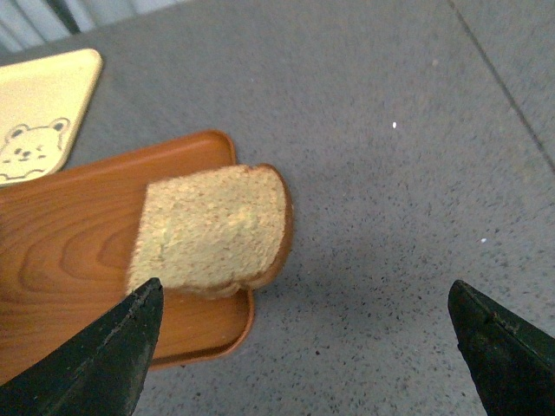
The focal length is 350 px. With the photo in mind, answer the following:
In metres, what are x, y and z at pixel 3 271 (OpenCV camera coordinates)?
(-0.273, 0.059, 0.340)

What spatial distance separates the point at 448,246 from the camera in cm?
26.1

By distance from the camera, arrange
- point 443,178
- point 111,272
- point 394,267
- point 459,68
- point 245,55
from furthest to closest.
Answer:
point 245,55 > point 459,68 > point 111,272 > point 443,178 > point 394,267

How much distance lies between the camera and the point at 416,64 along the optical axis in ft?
1.17

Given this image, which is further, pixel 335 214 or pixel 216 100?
pixel 216 100

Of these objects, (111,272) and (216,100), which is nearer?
(111,272)

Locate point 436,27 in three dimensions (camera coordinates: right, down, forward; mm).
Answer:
(176, -204, 378)

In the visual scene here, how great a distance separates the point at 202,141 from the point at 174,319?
182 mm

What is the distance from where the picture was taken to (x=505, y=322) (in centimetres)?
7.9

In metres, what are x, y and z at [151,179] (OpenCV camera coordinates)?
(-0.131, -0.033, 0.357)

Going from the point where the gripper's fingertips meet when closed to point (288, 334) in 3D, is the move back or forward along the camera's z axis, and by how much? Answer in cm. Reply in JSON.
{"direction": "forward", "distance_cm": 15.5}

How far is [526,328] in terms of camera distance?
0.253 ft

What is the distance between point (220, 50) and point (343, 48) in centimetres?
15.8

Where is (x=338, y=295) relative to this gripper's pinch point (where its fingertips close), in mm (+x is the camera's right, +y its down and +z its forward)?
(38, 41, 161)

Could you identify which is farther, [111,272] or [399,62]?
[399,62]

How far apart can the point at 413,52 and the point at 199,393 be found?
0.38 metres

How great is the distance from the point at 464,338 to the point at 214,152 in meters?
0.30

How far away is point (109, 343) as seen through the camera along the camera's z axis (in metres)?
0.07

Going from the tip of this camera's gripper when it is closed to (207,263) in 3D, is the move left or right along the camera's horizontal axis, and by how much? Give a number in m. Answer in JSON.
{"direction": "left", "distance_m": 0.062}

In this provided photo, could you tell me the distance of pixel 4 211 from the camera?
0.38 metres

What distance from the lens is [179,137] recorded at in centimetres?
36.1

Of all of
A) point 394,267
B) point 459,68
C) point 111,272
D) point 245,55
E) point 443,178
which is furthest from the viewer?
point 245,55

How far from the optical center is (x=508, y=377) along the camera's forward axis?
7.7 cm

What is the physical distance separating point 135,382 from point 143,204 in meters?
0.28

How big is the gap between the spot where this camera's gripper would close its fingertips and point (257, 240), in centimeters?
16.1

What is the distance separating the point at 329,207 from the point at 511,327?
224 mm

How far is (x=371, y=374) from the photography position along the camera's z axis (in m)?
0.23
